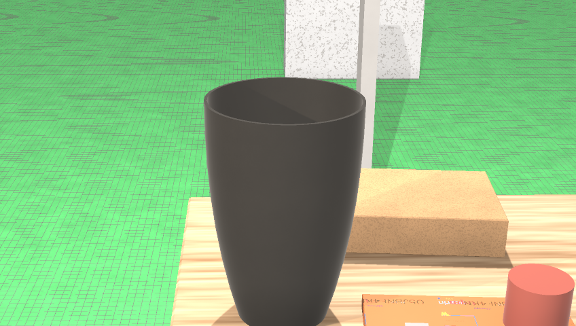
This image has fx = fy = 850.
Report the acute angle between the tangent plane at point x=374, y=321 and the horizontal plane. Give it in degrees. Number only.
0
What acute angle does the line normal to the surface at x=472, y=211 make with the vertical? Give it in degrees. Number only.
0
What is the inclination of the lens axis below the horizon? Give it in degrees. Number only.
21
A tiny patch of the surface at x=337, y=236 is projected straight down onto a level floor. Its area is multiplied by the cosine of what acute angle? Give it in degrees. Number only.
83
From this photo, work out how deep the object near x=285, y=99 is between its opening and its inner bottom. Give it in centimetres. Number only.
14
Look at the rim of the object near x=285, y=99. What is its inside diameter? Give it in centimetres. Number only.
9
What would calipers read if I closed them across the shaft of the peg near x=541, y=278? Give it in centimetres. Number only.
4
